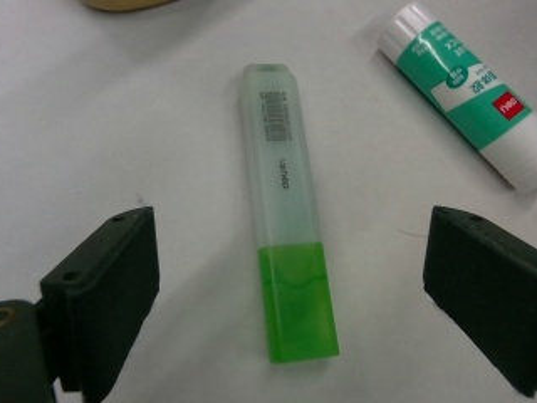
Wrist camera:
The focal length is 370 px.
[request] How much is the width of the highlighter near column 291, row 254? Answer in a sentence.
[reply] The estimated width of the highlighter near column 291, row 254 is 2.3 centimeters.
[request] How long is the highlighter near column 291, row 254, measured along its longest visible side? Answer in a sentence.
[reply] Measured end to end, the highlighter near column 291, row 254 is approximately 11.9 centimeters.
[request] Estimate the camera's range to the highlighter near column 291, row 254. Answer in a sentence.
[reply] The camera sees the highlighter near column 291, row 254 at a depth of 13.1 centimeters.
